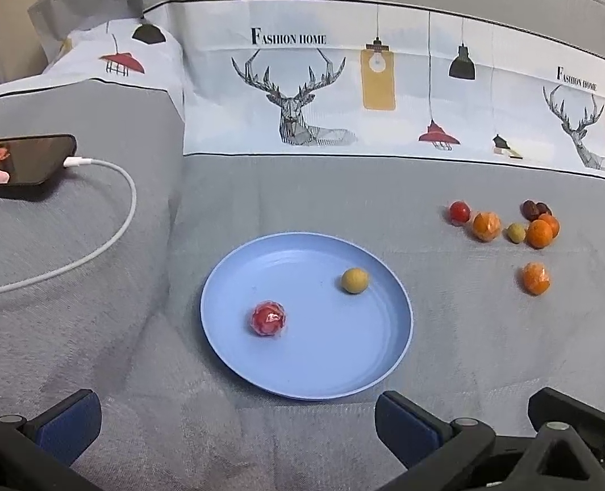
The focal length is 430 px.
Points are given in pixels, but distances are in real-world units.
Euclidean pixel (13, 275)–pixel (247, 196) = 350mm
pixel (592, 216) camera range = 598mm
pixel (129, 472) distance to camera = 204mm
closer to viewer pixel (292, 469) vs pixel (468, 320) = pixel (292, 469)
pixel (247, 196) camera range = 549mm
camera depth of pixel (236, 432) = 296mm
